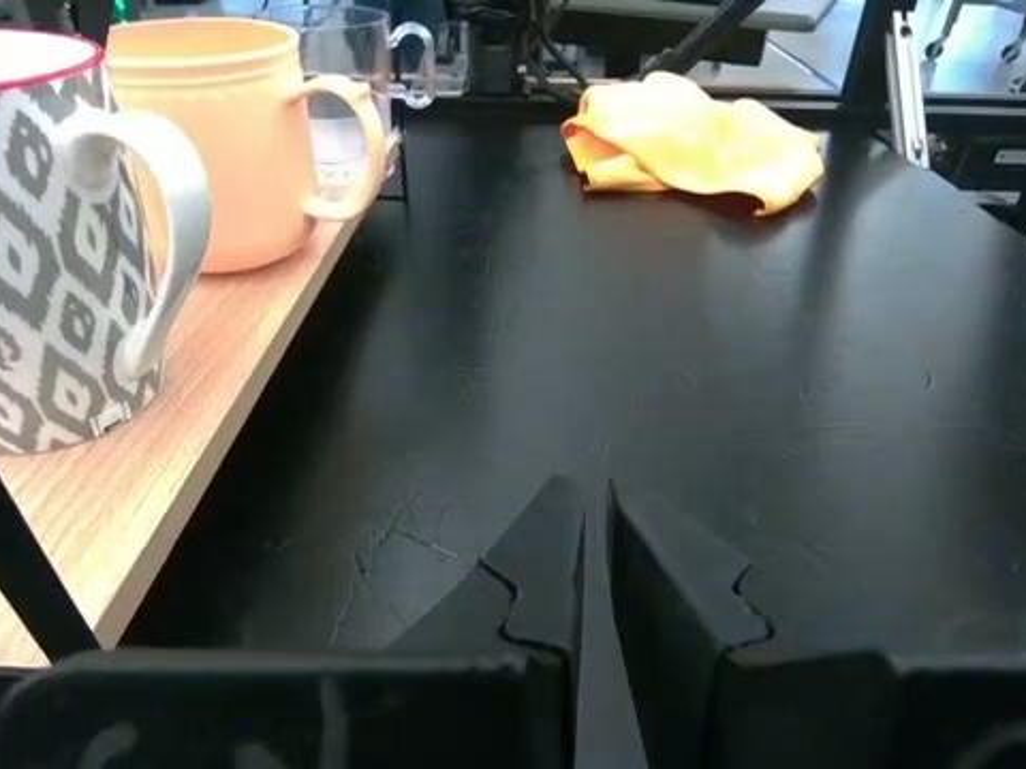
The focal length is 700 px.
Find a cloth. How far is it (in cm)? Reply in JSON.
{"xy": [657, 139], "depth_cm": 53.7}
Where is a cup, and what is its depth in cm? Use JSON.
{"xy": [347, 43], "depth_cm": 33.4}
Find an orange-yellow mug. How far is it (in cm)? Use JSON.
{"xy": [206, 71], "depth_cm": 23.9}
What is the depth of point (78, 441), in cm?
17.8
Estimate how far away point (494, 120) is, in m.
0.69
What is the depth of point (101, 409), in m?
0.18
